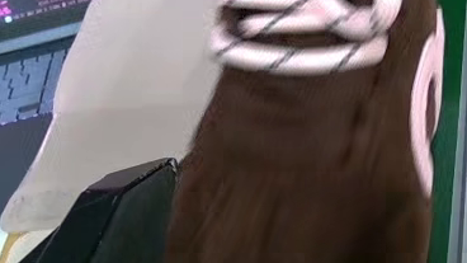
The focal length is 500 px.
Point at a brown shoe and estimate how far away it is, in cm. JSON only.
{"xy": [297, 240], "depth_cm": 12.4}
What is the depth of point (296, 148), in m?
0.13
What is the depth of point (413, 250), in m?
0.12
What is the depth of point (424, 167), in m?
0.13
